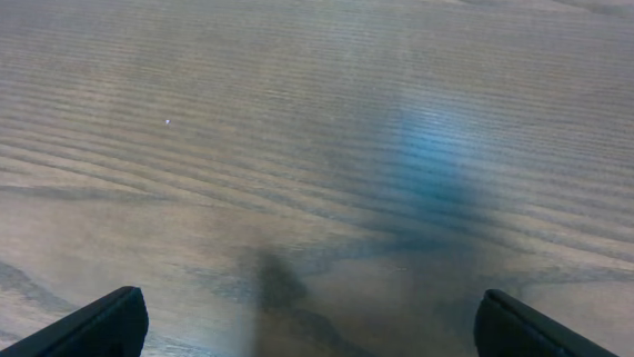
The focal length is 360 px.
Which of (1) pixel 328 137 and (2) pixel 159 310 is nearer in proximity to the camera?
(2) pixel 159 310

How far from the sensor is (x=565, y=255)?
0.587 ft

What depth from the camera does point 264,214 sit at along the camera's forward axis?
0.195m

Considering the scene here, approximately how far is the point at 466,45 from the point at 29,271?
0.294 metres

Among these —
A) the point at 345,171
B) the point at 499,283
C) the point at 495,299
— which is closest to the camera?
the point at 495,299

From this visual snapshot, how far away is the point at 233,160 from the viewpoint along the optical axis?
0.211 m

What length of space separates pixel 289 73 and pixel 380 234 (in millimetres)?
121

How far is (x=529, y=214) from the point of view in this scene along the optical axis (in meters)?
0.189

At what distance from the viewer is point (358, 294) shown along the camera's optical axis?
0.175 meters

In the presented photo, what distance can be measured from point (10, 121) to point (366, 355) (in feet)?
0.864

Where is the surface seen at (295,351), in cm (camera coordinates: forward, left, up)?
(16.5, 1.0, -8.0)

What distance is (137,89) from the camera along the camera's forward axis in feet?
0.781

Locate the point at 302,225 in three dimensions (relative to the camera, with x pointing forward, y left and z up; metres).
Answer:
(0.191, 0.008, -0.025)

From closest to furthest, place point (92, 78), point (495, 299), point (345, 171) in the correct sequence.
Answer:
point (495, 299)
point (345, 171)
point (92, 78)

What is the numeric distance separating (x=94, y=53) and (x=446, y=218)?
26.2 cm

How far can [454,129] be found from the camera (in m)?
0.214

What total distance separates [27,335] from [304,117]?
184 mm

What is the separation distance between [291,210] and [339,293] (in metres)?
0.050

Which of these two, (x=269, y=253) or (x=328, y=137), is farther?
(x=328, y=137)

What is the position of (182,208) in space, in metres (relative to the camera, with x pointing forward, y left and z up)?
(0.198, 0.075, -0.017)

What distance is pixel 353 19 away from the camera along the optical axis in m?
0.258

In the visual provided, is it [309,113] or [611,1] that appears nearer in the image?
[309,113]

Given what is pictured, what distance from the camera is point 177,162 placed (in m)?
0.211
